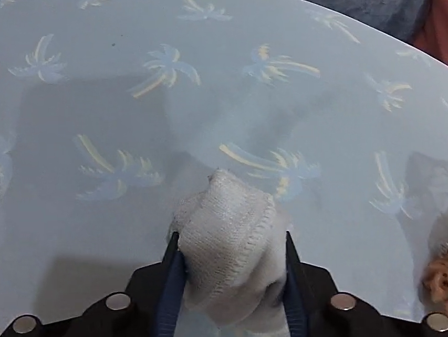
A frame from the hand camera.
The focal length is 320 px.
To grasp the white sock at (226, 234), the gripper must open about 3 cm.
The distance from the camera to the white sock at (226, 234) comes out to 10 cm.
